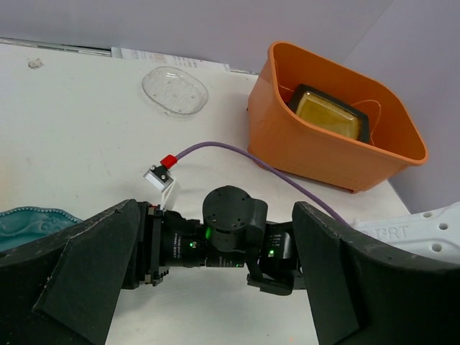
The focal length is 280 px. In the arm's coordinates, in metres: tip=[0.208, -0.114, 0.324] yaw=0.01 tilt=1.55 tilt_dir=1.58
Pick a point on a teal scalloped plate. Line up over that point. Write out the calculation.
Teal scalloped plate: pixel (23, 224)
Where the gripper would land: (129, 319)
Error right in the image ≈ -0.163 m
Error up in the image ≈ 0.097 m
Image right, in the arm's axes = (cos(yaw), sin(yaw)) = (cos(0.01), sin(0.01)) = (1.000, 0.010)
Image up, in the arm's axes = (-sin(yaw), cos(yaw)) = (-0.010, 1.000)
Move = error right × image right + error up × image up = -0.163 × (1.000, 0.010) + 0.097 × (-0.010, 1.000) = (-0.164, 0.095) m
New position = tip + move = (0.208, -0.114) + (-0.164, 0.095) = (0.044, -0.019) m
Distance to move = √((-0.164)² + 0.095²) = 0.190 m
Lined up to begin with (within 0.02 m)? 0.190 ≥ 0.02, so no
